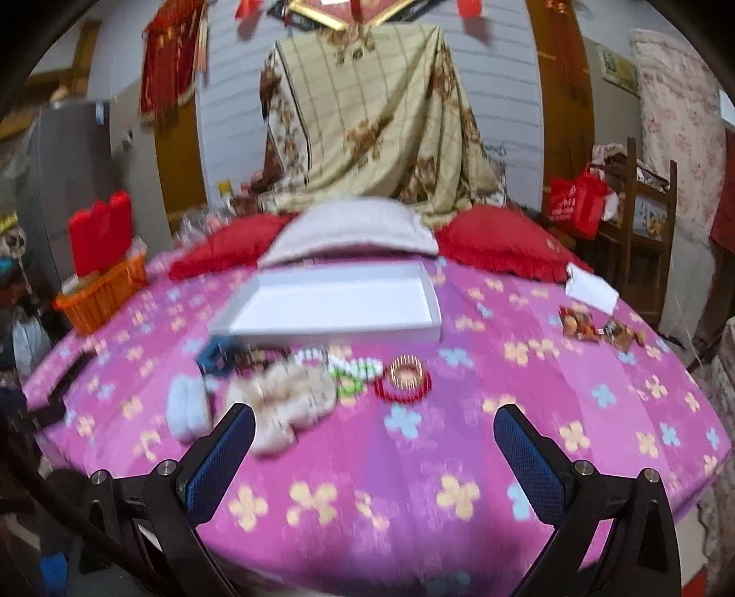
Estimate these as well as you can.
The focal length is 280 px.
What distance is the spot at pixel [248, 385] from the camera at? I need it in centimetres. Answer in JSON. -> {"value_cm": 27.4}
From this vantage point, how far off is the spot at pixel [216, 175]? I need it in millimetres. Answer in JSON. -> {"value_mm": 1190}
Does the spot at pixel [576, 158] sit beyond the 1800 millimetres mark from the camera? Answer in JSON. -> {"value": false}
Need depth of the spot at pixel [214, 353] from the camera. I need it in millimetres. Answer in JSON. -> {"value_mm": 347}
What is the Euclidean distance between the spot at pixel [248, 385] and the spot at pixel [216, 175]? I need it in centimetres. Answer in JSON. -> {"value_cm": 144.1}
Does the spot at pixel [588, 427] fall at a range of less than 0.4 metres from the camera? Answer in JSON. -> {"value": true}
